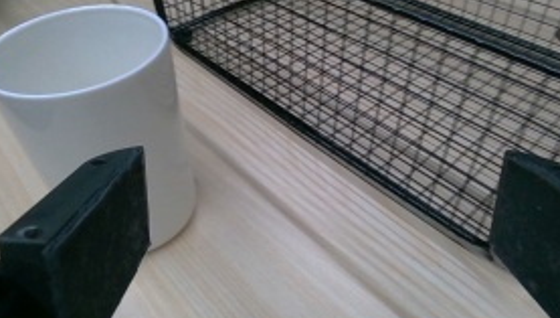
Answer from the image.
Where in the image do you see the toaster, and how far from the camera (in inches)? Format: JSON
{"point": null, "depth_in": null}
camera to the spot at pixel (245, 100) distance pls
[inches] Format: JSON
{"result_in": 12.4}
The spot at pixel (61, 118) — depth (inches)? Format: JSON
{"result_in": 6.0}
Where along the depth axis is the cup at (91, 112), counting from the camera (inches)? Format: JSON
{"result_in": 6.0}
